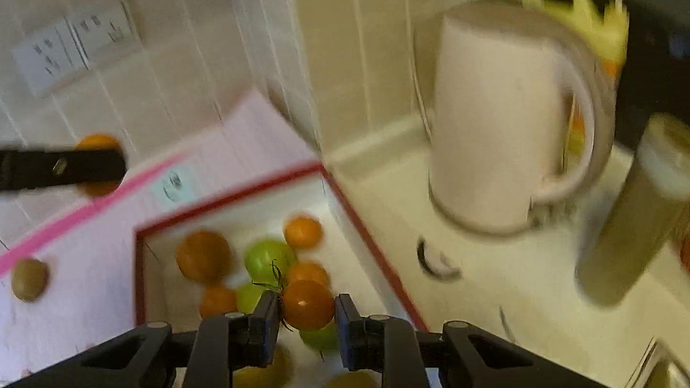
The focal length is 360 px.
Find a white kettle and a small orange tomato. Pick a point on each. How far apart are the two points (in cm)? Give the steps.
White kettle: at (510, 66), depth ≈ 24.6 cm
Small orange tomato: at (301, 230), depth ≈ 37.2 cm
Gap across the image ≈ 22.5 cm
Depth gap = 37.2 - 24.6 = 12.6 cm
Distance = √(gap across the image² + depth gap²) = √(22.5² + 12.6²) = 25.8 cm
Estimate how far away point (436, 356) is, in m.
0.085
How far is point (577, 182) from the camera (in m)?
0.257
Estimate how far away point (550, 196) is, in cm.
30.5
